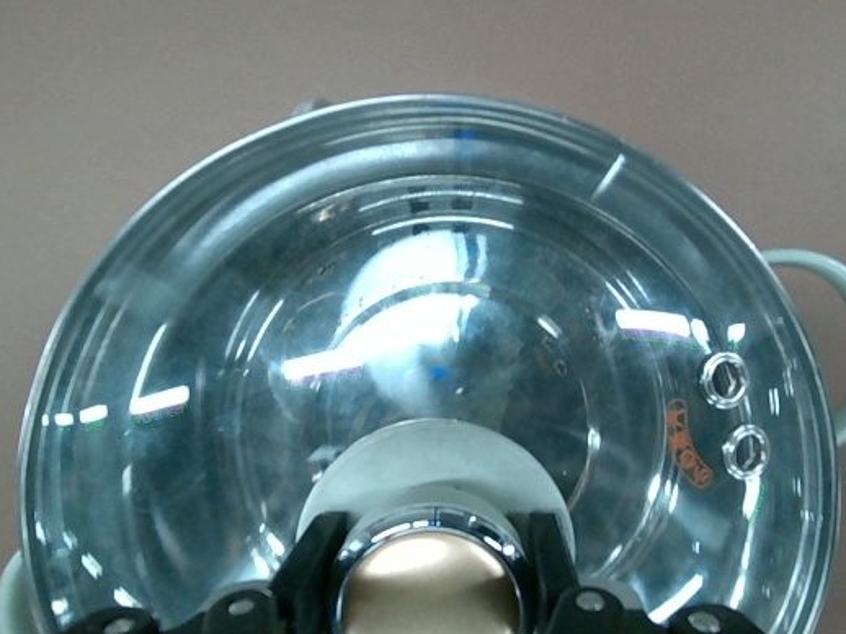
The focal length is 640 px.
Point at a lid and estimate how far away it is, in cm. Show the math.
Location: (438, 303)
Edge pixels: (42, 359), (819, 380)
Size in the image = √((819 - 42)² + (380 - 359)²) = 777 px
True size ≈ 22.7 cm
Distance = focal length × true size / size in the image = 640 × 22.7 / 777 = 18.7 cm
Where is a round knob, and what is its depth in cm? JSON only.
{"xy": [431, 610], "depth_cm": 13.3}
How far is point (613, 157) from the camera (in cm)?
18.2
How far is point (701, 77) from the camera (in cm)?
32.2
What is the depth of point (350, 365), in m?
0.20
